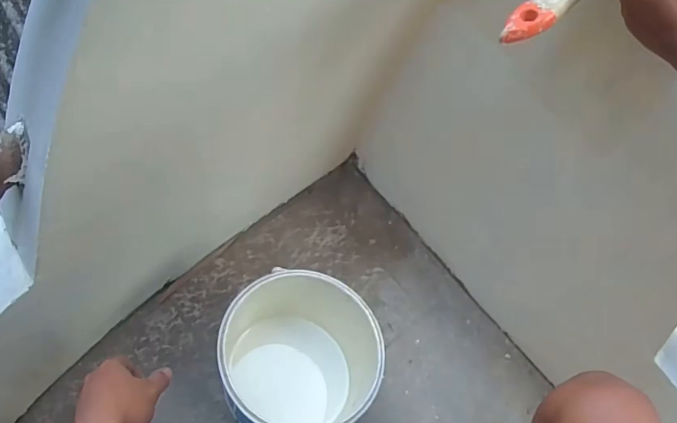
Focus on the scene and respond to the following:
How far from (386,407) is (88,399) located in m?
0.456

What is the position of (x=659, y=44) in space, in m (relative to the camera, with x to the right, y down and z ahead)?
(0.226, -0.139, 0.301)

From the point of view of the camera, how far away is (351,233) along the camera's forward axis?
819 mm

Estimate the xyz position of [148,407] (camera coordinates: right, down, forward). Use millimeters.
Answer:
(-169, 152, 374)

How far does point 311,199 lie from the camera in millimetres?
833

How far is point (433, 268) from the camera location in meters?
0.826

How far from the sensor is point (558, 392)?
0.384 meters

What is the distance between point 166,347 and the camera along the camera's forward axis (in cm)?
66.0

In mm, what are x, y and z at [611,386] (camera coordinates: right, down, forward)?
(223, 143, 345)

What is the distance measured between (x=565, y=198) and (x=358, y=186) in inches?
15.52

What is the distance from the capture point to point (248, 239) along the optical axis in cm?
77.3

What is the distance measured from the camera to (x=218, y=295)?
2.346 feet

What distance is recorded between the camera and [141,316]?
2.200ft

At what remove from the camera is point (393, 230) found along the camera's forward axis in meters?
0.840
